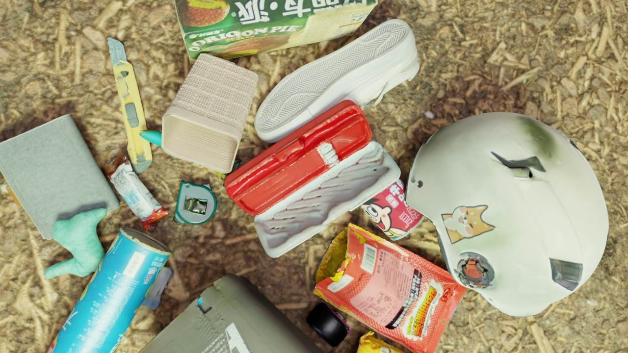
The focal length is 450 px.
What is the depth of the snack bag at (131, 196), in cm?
57.9
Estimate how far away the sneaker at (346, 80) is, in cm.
61.6
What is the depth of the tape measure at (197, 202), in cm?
59.4
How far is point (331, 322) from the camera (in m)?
0.585
